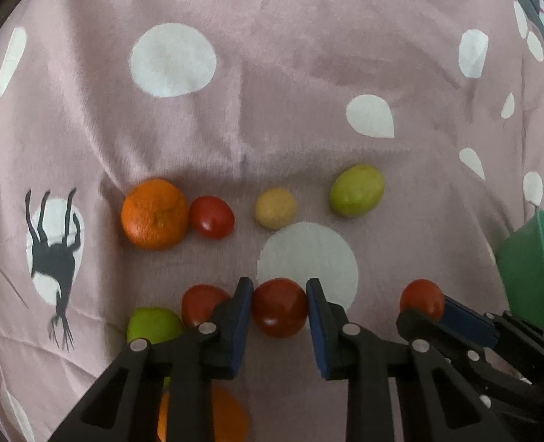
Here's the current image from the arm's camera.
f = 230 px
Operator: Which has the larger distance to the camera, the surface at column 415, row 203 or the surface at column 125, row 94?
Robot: surface at column 415, row 203
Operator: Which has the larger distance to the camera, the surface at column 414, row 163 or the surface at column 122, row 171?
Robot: surface at column 414, row 163
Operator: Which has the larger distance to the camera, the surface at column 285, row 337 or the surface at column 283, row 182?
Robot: surface at column 283, row 182
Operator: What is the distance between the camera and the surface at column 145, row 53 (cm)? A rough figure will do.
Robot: 11
